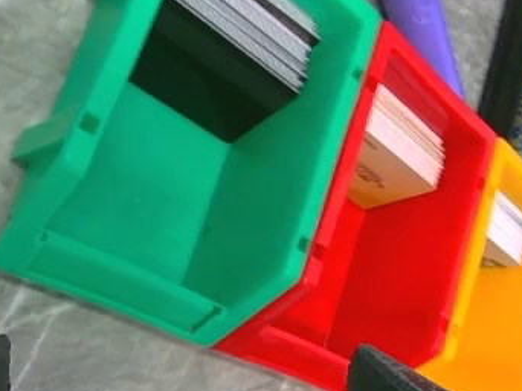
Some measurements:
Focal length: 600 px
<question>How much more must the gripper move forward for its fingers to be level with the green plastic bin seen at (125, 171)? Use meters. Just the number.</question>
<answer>0.155</answer>
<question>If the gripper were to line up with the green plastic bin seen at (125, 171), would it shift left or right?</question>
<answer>left</answer>
